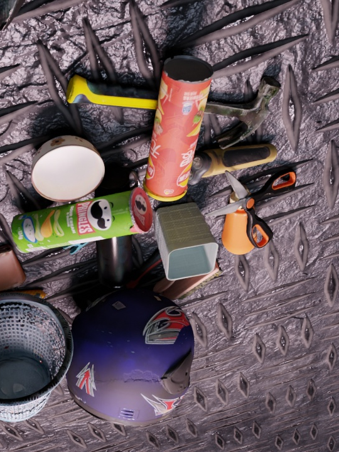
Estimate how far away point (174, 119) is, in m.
0.808
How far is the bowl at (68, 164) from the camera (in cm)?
89.6
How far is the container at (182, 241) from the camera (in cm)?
105.1
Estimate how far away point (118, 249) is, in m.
0.994
